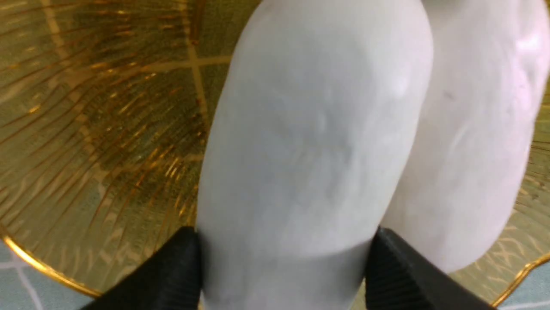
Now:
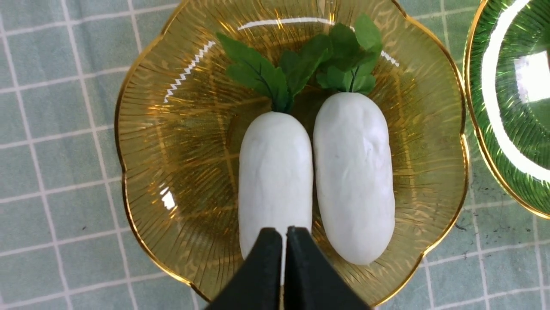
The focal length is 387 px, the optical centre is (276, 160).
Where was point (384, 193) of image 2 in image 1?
[515, 177]
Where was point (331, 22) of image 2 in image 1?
out of view
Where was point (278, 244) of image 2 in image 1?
on the gripper
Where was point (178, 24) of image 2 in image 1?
out of view
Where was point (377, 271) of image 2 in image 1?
hidden
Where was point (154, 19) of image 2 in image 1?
out of view
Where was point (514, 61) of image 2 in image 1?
out of view
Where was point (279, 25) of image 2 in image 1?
out of view
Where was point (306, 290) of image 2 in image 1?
on the gripper
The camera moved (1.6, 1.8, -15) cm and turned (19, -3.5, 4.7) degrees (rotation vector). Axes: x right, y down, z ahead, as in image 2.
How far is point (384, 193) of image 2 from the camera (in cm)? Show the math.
In image 1: (515, 177)
Lens distortion: small
Corrected for the turn = (515, 177) rotated by (-19, 3.5, -4.7) degrees = (573, 292)
Disparity in x = 573 - 384 = 189 px
Pixels from centre = 573 - 276 = 297 px
Depth = (focal length · move right - pixels from centre · move ahead) / disparity = (387 · 1.6 - 297 · (-15)) / 189 = (619.2 - (-4455)) / 189 = 5074.2 / 189 = 26.8 cm
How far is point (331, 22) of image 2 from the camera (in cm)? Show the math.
In image 1: out of view, so can't triangulate
Estimated depth ≈ 27.7 cm
